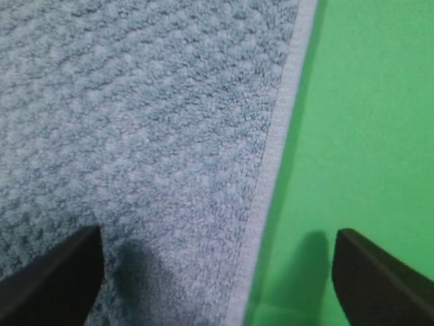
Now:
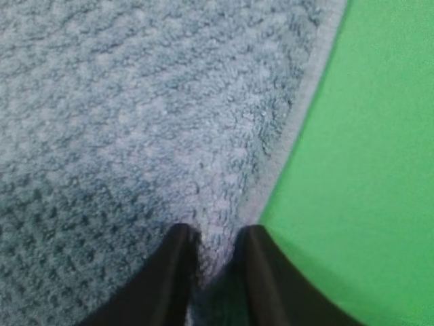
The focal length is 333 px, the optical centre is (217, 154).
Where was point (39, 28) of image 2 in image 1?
[38, 69]
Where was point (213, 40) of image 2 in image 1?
[191, 79]
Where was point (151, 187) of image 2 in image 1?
[132, 208]
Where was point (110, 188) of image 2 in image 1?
[94, 210]
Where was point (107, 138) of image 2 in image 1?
[94, 165]
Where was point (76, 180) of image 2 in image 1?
[64, 203]
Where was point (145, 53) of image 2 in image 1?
[131, 91]
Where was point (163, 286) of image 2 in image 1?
on the gripper
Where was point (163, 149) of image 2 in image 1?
[144, 173]
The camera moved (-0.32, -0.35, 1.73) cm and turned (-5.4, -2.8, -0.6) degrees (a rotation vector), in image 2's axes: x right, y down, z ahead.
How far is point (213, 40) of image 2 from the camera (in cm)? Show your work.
Same point in image 1: (191, 79)
Lens distortion: small
With the camera's turn undone = (191, 79) rotated by (5.4, 2.8, 0.6) degrees = (208, 45)
Disparity in x = 208 - 213 = -5 px, too small to triangulate
Depth ≈ 11.9 cm
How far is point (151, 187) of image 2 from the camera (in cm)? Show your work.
Same point in image 1: (132, 208)
Lens distortion: small
With the camera's turn undone = (132, 208) rotated by (5.4, 2.8, 0.6) degrees = (150, 175)
Disparity in y = 175 - 187 = -12 px
Pixels from centre = 175 - 154 = 21 px
Depth = (focal length · move down - pixels from centre · move ahead) / disparity = (333 · (-0.35) - 21 · 1.73) / (-12) = (-116.55 - 36.33) / (-12) = -152.88 / (-12) = 12.7 cm
